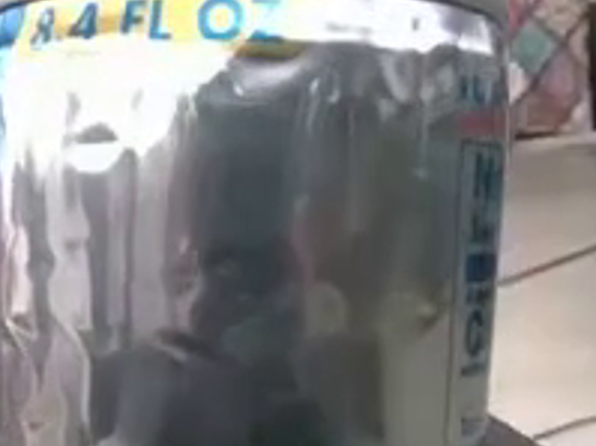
Prompt: Guess how far the spot at (327, 40) is from the lens.
Response: I'd say 80 mm.

Prompt: Guess how far the spot at (184, 103) is from the lens.
Response: I'd say 78 mm.

Prompt: Guess how far the spot at (112, 58) is from the lens.
Response: I'd say 80 mm.

Prompt: Guess how far the spot at (238, 417) is from the lens.
Response: I'd say 79 mm.

Prompt: Guess how far the spot at (43, 363) is from the lens.
Response: I'd say 82 mm.

Prompt: Guess how far the spot at (70, 444) is from the lens.
Response: I'd say 80 mm.

Prompt: what depth is the spot at (363, 49) at
Response: Its depth is about 81 mm.

